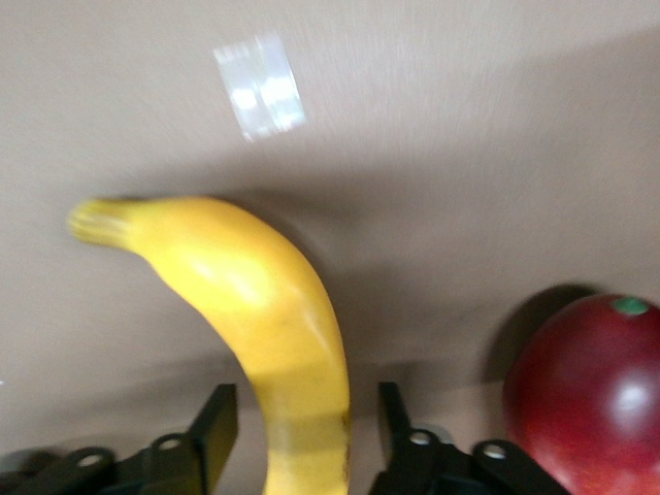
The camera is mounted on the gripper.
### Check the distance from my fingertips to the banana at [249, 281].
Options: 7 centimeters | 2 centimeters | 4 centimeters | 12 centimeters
7 centimeters

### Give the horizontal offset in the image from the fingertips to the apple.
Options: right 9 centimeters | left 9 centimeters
right 9 centimeters

